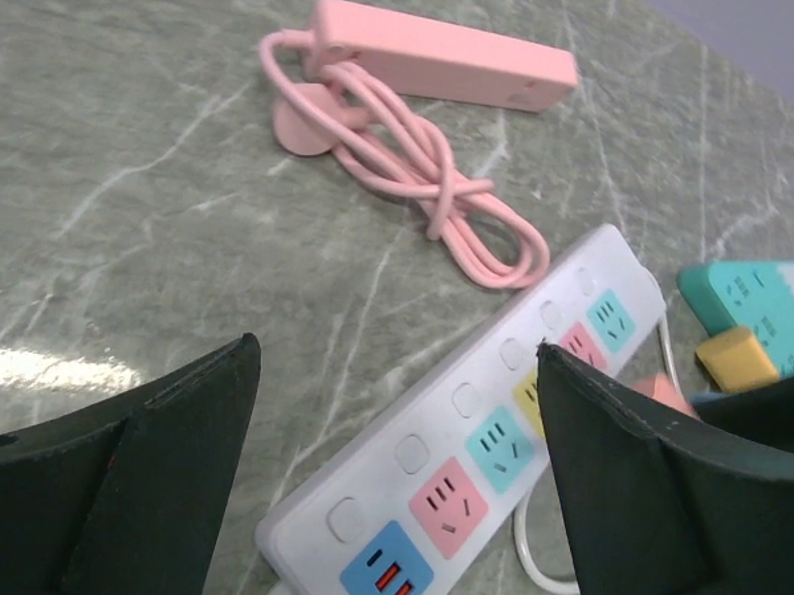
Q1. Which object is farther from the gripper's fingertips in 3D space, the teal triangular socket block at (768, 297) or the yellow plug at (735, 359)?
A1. The teal triangular socket block

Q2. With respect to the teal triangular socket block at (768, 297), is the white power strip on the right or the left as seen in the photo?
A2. Left

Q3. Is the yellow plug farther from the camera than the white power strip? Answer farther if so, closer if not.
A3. Farther

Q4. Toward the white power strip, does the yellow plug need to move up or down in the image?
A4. Down

